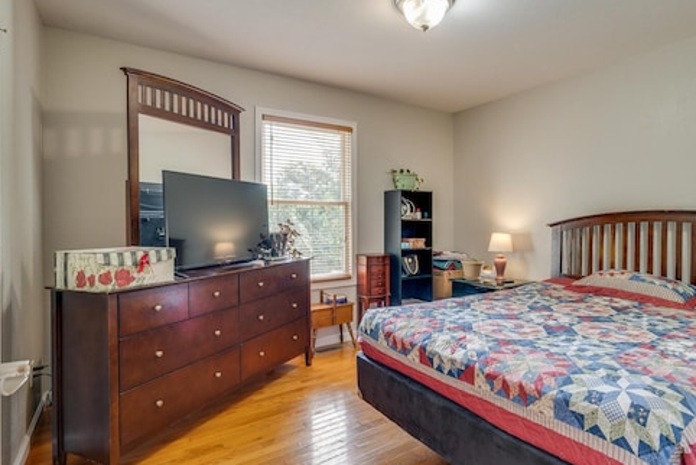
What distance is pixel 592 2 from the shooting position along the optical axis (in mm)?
2361

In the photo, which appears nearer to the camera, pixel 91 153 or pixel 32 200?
pixel 32 200

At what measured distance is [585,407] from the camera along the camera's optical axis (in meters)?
1.29

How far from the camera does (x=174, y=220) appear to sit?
2.74 metres

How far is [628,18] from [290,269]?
3113 mm

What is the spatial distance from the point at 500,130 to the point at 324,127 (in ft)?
6.61

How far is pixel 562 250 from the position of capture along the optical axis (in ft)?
12.2

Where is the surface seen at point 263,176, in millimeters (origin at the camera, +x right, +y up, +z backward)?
(-774, 527, -3824)

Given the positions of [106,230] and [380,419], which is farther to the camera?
[106,230]

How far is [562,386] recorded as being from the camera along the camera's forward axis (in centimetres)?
140

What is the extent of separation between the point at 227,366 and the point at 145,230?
3.66 feet

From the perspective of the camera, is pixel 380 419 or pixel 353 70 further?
pixel 353 70

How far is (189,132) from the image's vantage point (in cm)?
325

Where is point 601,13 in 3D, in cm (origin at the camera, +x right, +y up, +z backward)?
(172, 148, -249)

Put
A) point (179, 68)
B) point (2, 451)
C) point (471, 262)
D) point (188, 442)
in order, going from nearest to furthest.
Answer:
point (2, 451) → point (188, 442) → point (179, 68) → point (471, 262)

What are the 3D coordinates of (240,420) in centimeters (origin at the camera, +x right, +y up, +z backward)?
(-68, -123, -269)

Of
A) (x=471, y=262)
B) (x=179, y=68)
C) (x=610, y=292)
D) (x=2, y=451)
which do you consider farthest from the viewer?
(x=471, y=262)

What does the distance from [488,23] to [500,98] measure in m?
1.84

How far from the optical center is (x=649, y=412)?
3.84 ft

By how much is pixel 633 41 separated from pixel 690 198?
1.31m

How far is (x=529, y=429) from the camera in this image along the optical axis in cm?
146

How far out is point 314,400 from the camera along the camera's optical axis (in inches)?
116

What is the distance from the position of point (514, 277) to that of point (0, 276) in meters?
4.12
